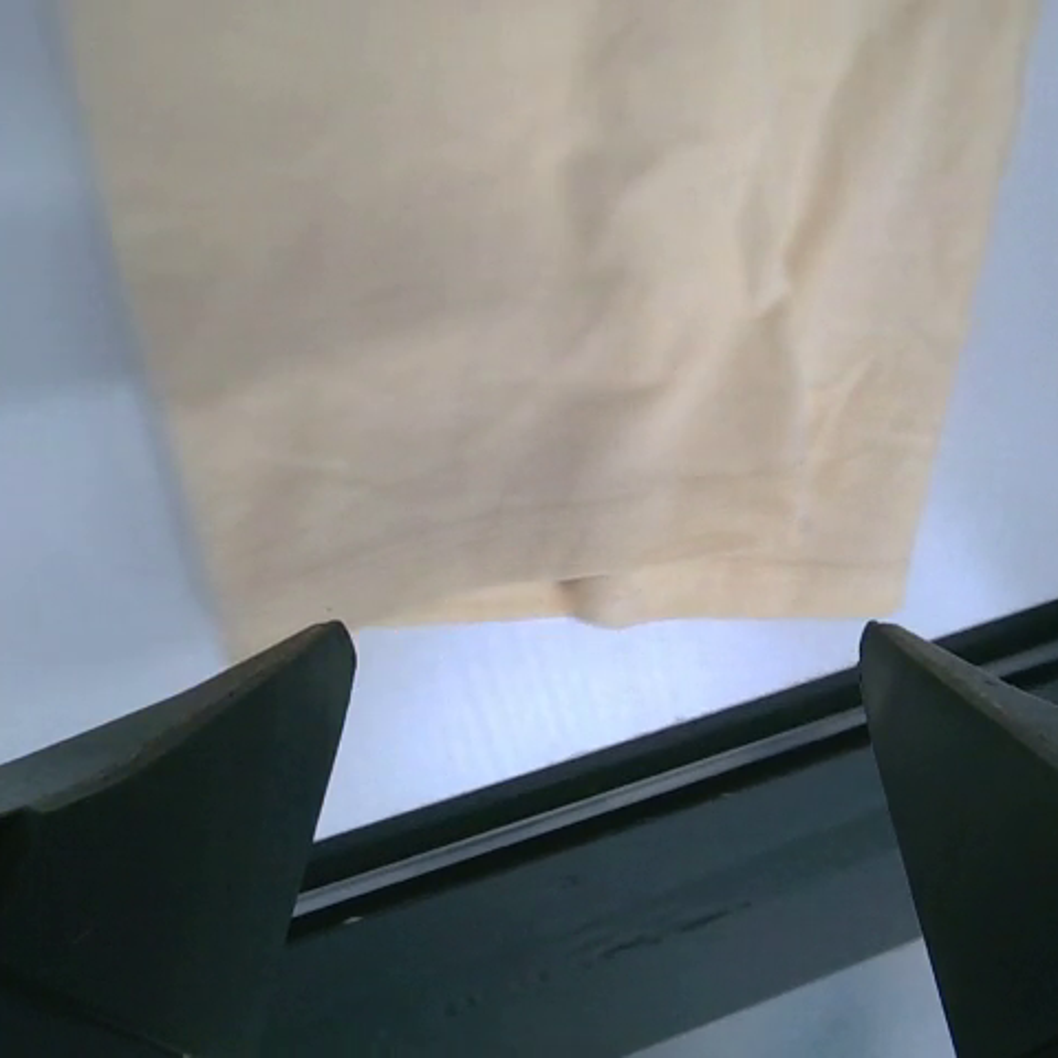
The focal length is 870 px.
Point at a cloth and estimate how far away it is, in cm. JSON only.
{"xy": [545, 307], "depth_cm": 22.8}
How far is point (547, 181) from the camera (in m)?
0.215
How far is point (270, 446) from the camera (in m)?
0.219
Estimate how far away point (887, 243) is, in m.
0.249
